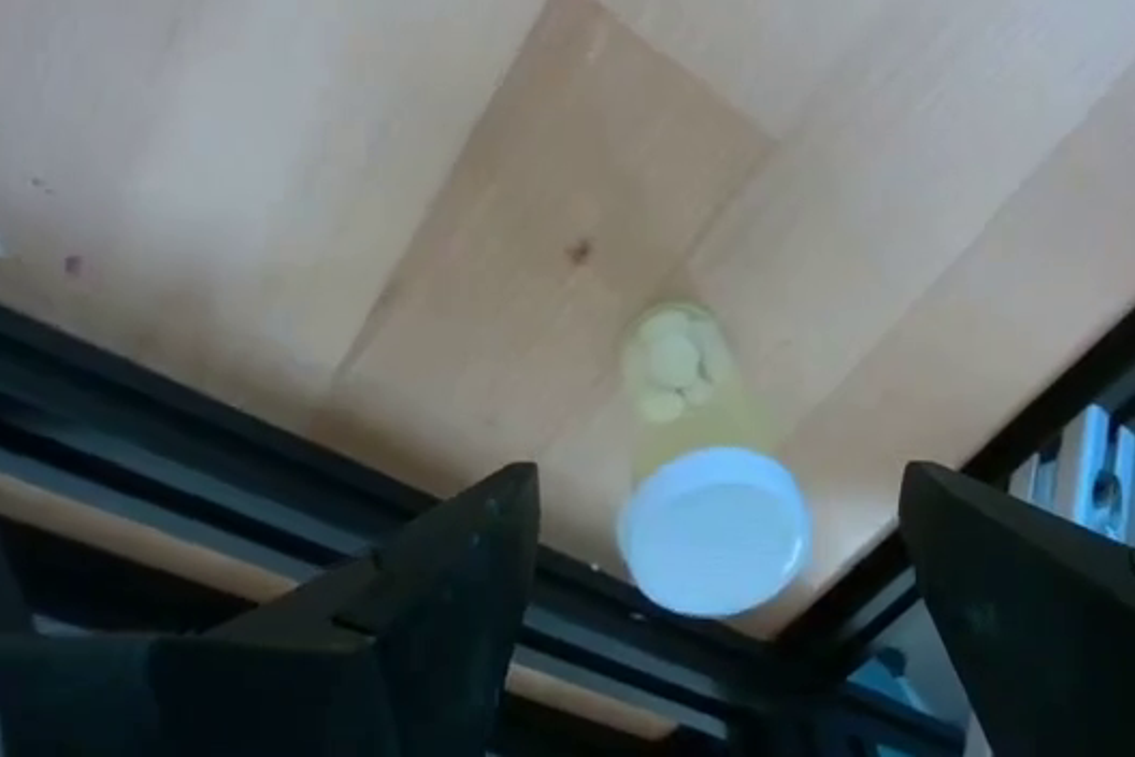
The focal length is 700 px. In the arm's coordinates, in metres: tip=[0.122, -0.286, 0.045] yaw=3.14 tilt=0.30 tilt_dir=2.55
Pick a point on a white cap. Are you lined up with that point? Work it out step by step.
White cap: pixel (714, 523)
Where the gripper would land: (710, 498)
Gap right in the image ~ -0.003 m
Gap up in the image ~ 0.004 m
Image right, in the arm's axes = (cos(yaw), sin(yaw)) = (cos(3.14), sin(3.14)) = (-1.000, 0.002)
Image up, in the arm's axes = (-sin(yaw), cos(yaw)) = (-0.002, -1.000)
Move = gap right * image right + gap up * image up = -0.003 * (-1.000, 0.002) + 0.004 * (-0.002, -1.000) = (0.003, -0.004) m
Goal = tip + move = (0.122, -0.286) + (0.003, -0.004) = (0.125, -0.290) m
Length of the move = sqrt(0.003**2 + (-0.004)**2) = 0.005 m
Lined up (within 0.02 m)? 0.005 < 0.02, so yes
